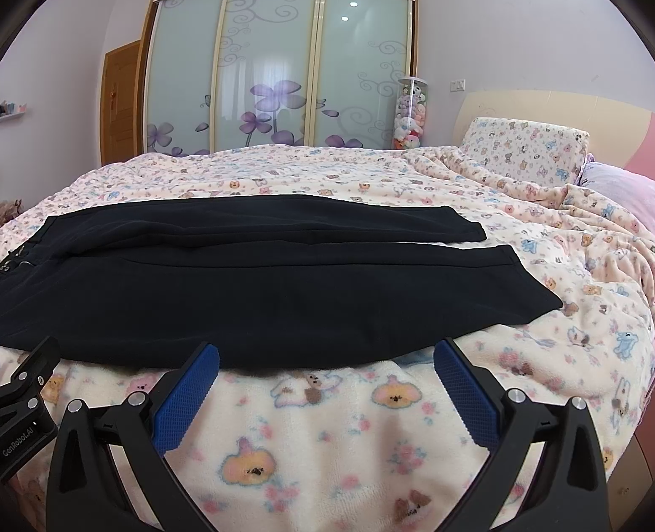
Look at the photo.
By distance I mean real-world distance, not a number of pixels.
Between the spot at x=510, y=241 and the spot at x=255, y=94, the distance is 86.1in.
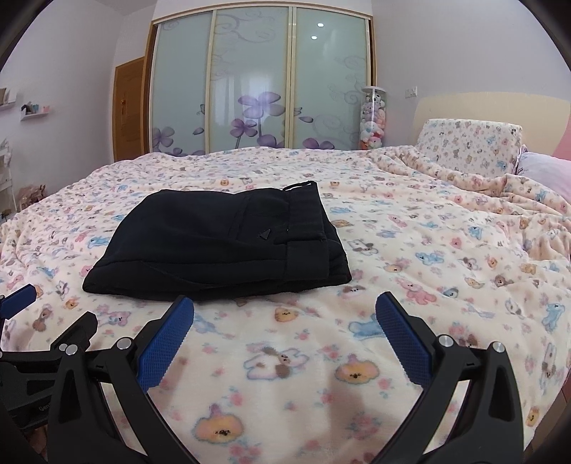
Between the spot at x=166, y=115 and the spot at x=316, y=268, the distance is 99.7in.
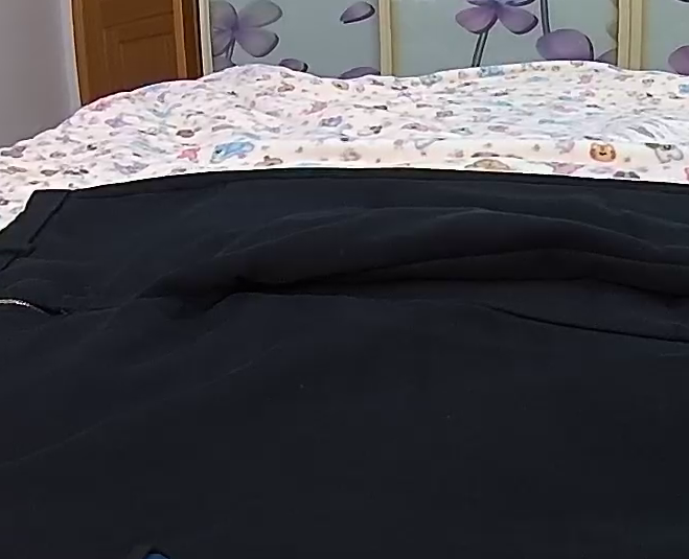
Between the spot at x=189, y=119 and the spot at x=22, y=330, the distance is 26.0in.
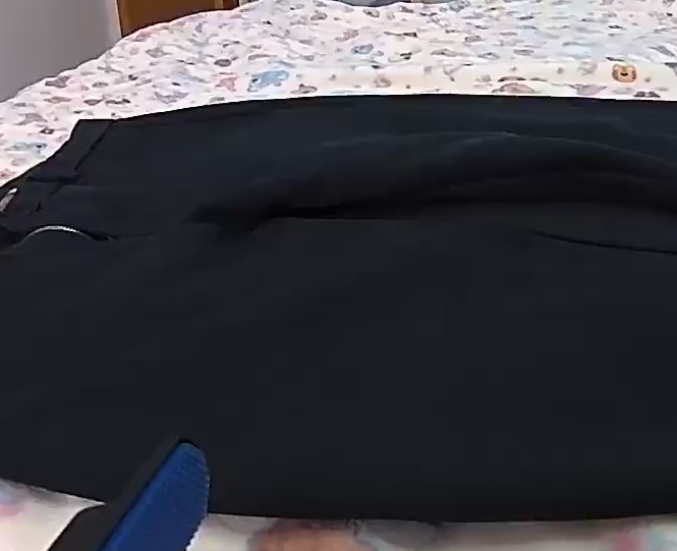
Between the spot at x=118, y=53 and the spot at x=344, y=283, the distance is 31.4in.
